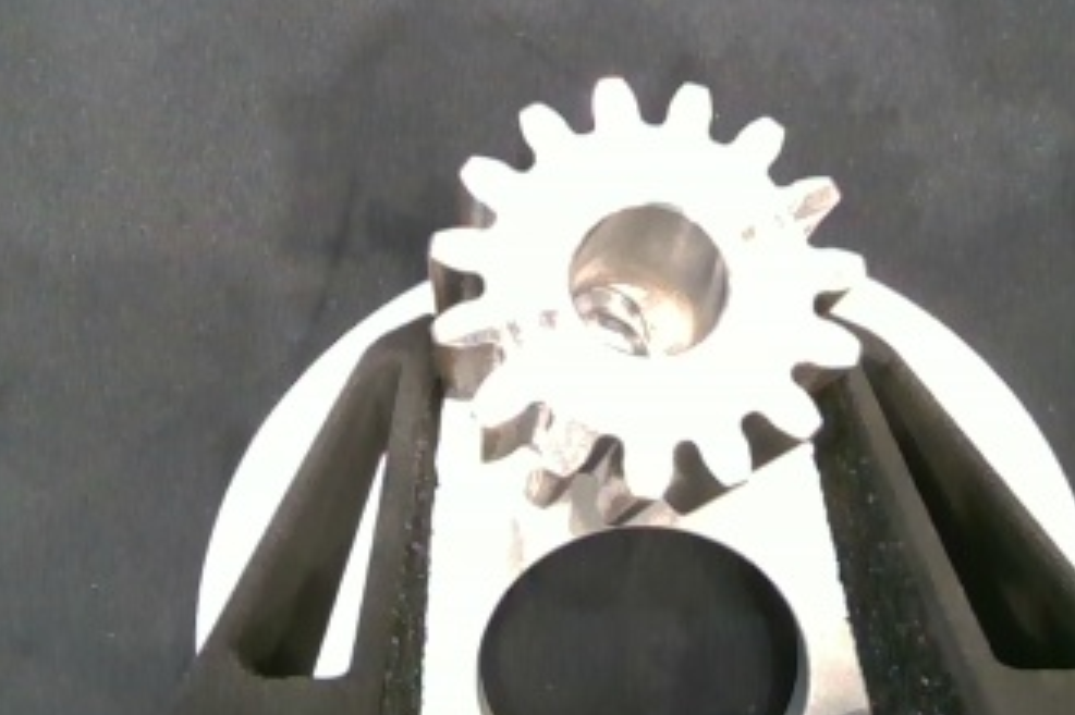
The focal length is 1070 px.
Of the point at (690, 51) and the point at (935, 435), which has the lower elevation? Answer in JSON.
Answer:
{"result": "point at (690, 51)"}
